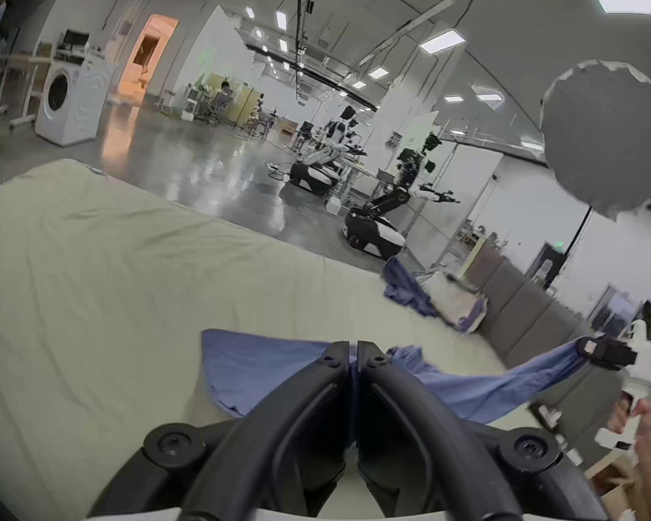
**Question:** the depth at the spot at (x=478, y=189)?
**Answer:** 244 cm.

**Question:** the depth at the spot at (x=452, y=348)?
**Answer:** 77 cm.

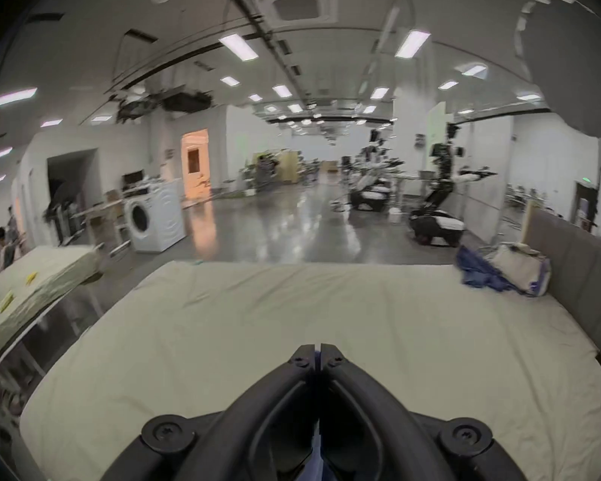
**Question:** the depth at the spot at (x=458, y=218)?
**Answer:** 295 cm.

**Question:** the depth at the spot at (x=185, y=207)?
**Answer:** 515 cm.

